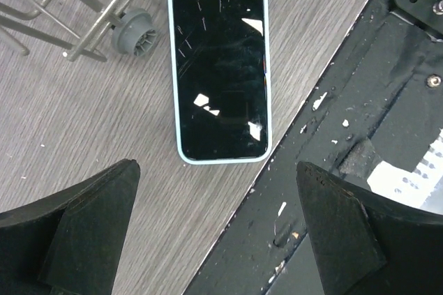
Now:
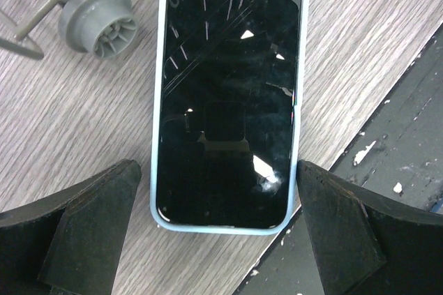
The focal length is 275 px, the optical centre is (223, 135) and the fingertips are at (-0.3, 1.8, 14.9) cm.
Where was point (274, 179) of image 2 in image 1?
[257, 124]
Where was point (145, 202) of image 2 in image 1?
[174, 150]
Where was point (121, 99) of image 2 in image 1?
[150, 82]
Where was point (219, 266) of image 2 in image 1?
[228, 188]
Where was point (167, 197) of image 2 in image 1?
[188, 142]
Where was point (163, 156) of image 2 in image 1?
[183, 116]
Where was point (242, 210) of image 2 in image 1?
[238, 146]
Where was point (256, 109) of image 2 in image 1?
[240, 78]
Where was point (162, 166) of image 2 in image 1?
[182, 123]
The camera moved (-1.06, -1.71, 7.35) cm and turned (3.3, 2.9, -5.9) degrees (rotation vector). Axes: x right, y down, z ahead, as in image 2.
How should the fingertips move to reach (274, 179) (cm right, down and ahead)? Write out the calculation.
Same point in image 1: (257, 124)
Lens distortion: small
Without the rotation = (257, 124) rotated by (-3.3, -2.9, 5.9) degrees = (243, 143)
Shift in y = 143 - 179 = -36 px
Pixels from centre = 143 - 135 = 8 px
Depth = (focal length × move down - pixels from centre × move ahead) / shift = (275 × (-1.71) - 8 × 7.35) / (-36) = (-470.25 - 58.8) / (-36) = -529.05 / (-36) = 14.7 cm
Right of the camera = (x - centre x) × depth / focal length = (274 - 223) × 14.7 / 275 = 2.7 cm
Down from the camera = (y - centre y) × depth / focal length = (179 - 135) × 14.7 / 275 = 2.4 cm
Offset = (right, down, depth) - fingertips = (2.7, 2.4, 14.7) - (-0.3, 1.8, 14.9) = (3.0, 0.6, -0.2) cm
Between the fingers? maybe
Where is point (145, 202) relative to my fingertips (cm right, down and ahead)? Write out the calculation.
Same point in image 1: (174, 150)
Lens distortion: small
Without the rotation = (174, 150) rotated by (-3.3, -2.9, 5.9) degrees = (157, 160)
Shift in y = 160 - 202 = -42 px
Pixels from centre = 160 - 135 = 25 px
Depth = (focal length × move down - pixels from centre × move ahead) / shift = (275 × (-1.71) - 25 × 7.35) / (-42) = (-470.25 - 183.75) / (-42) = -654 / (-42) = 15.6 cm
Right of the camera = (x - centre x) × depth / focal length = (145 - 223) × 15.6 / 275 = -4.4 cm
Down from the camera = (y - centre y) × depth / focal length = (202 - 135) × 15.6 / 275 = 3.8 cm
Offset = (right, down, depth) - fingertips = (-4.4, 3.8, 15.6) - (-0.3, 1.8, 14.9) = (-4.1, 2.0, 0.7) cm
Between the fingers? no
